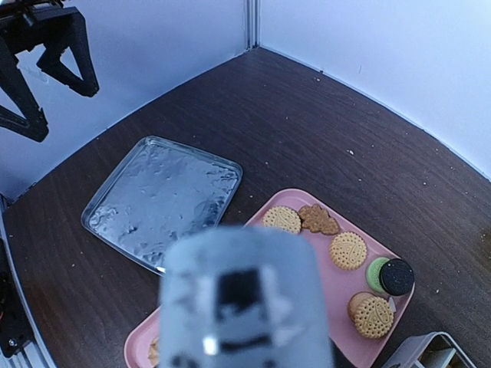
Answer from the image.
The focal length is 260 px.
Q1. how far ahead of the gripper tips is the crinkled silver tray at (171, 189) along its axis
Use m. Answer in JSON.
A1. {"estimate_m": 0.258}

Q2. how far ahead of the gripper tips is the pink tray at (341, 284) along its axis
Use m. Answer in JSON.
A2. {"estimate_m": 0.143}

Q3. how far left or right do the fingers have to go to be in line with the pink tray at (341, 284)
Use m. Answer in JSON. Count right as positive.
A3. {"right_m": 0.106}

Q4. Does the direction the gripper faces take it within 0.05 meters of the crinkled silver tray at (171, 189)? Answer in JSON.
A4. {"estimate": false}

